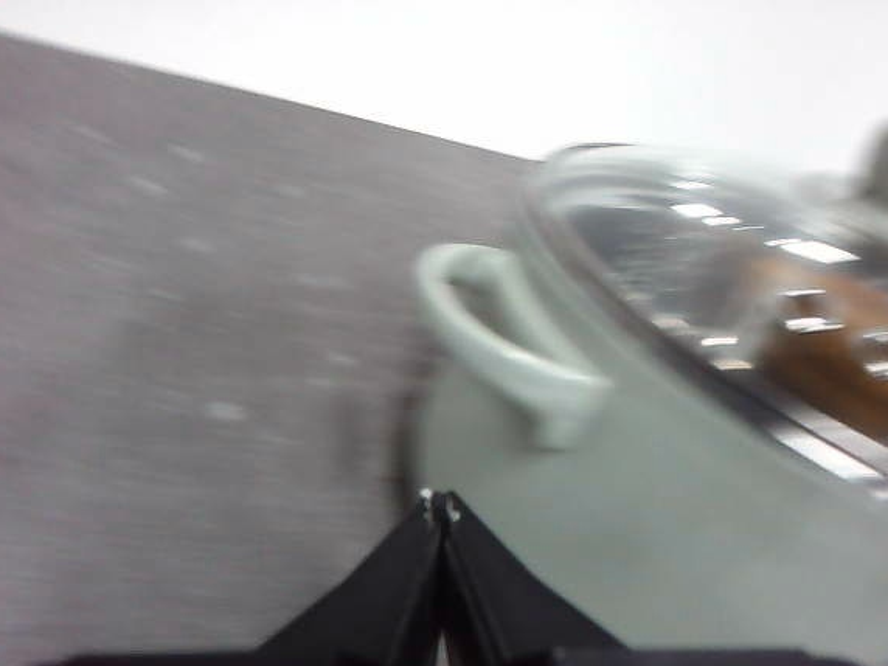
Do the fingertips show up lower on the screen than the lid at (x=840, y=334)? Yes.
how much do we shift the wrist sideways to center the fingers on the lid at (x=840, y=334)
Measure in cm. 10 cm to the right.
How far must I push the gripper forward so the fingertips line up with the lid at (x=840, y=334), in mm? About 61 mm.
